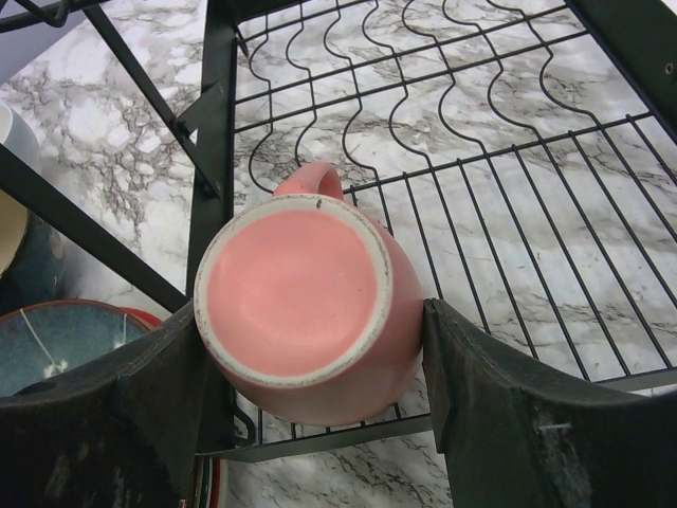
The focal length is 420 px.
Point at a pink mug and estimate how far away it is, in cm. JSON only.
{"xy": [309, 295], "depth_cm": 11.4}
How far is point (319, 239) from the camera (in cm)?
11.9
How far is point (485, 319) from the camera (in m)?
0.24
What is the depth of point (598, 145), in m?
0.28
